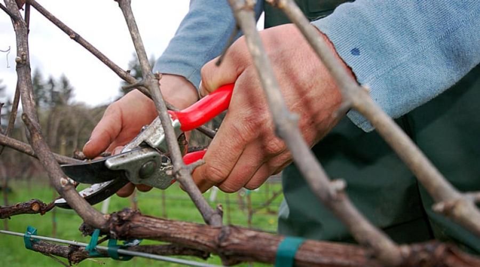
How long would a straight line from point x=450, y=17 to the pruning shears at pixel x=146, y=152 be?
22.3 cm
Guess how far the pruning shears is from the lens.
50.0 cm
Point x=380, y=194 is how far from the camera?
60.0 cm
